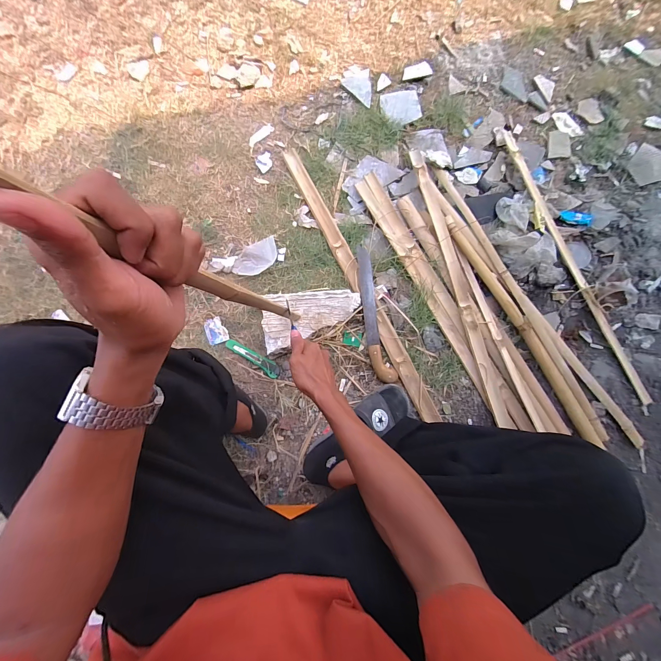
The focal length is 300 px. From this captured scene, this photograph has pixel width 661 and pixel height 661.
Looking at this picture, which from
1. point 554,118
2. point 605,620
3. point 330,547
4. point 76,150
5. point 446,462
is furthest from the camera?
point 554,118

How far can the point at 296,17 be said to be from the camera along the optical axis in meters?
0.894

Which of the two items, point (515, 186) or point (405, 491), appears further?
point (515, 186)

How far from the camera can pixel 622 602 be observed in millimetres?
633

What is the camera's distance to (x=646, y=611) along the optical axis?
0.625m

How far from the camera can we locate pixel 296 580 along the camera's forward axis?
30.3 centimetres

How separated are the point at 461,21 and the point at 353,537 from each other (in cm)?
134.8

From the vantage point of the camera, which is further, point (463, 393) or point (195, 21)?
point (195, 21)

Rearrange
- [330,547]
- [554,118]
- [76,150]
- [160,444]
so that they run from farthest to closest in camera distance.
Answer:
[554,118]
[76,150]
[330,547]
[160,444]

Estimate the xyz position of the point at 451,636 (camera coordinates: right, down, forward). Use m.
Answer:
(0.085, 0.216, 0.214)

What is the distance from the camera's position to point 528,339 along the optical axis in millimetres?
710

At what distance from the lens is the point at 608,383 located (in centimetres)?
70.3

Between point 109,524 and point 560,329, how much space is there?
0.914 metres

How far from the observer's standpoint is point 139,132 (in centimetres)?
79.5

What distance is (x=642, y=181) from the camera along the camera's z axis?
857mm

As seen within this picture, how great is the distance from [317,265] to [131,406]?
59.4 cm

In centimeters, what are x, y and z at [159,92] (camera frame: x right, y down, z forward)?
(-47.0, -65.3, 83.3)

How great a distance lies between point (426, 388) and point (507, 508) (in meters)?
0.374

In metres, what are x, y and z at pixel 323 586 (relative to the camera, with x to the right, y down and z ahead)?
(-0.007, 0.254, 0.300)

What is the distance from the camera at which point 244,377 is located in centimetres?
70.6

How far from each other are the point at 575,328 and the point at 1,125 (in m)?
1.566

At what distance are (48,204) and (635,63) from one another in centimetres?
154.2

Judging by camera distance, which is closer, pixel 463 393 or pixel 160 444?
pixel 160 444
